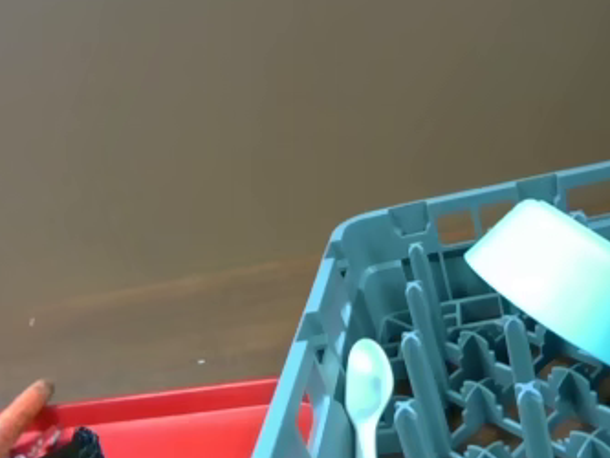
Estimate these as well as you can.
[request] How far away from the viewer does the white spoon near <363, 438> sit?
[reply] 31.6 centimetres
[request] The spot at <308, 61> — depth?
[reply] 58.2 centimetres
[request] how far away is the white spoon near <363, 438> from the spot at <422, 312>
[reply] 8.0 centimetres
[request] I need to know: is the spot at <422, 312> over 20 centimetres from the camera? Write 1 for yes and 0 for no.
[reply] 1
[request] The spot at <191, 308> is how far from the camera?
[reply] 65.1 centimetres
